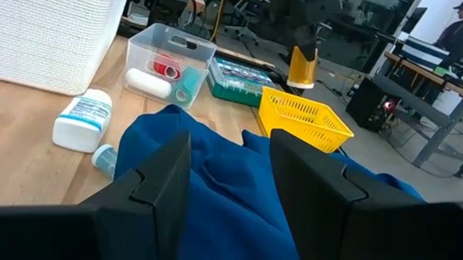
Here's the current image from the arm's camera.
Guess how far the teal roll at (185, 88) is from the lens. (in metres) No need to be exact. Format: JSON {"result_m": 0.48}
What's the straight-line gap from fingertip to the white bottle at (81, 123) (metres)? No need to be exact. Format: JSON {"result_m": 0.25}
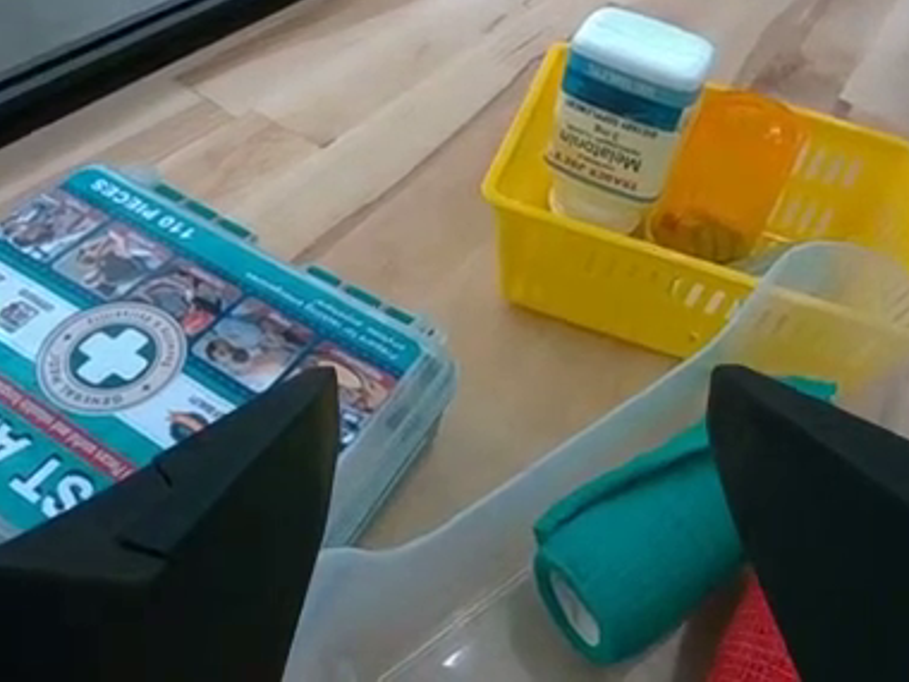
Guess how far the teal roll is from the lens. (in metres) No need to be exact. Format: JSON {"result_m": 0.20}
What's the straight-line gap from fingertip to the orange bottle at (735, 156) (metres)? No need to be exact. Format: JSON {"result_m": 0.22}
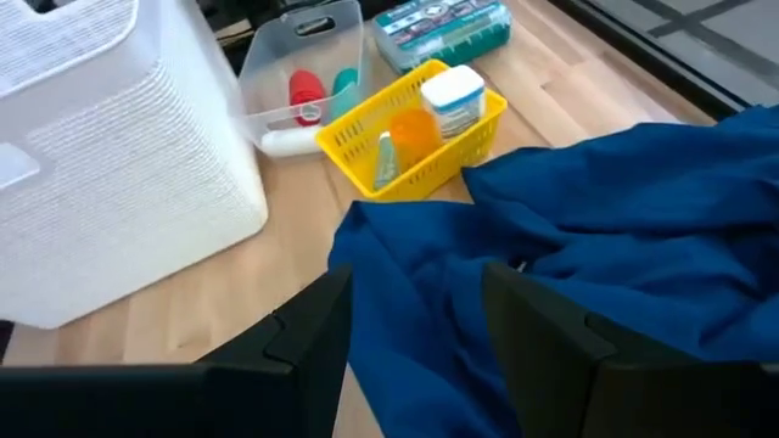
Guess how far the white bottle at (453, 90) is from the lens. (in metres) No need to be exact. Format: JSON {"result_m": 0.34}
What's the straight-line gap from fingertip to the small yellow basket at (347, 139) (metres)? No need to be exact. Format: JSON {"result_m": 0.32}
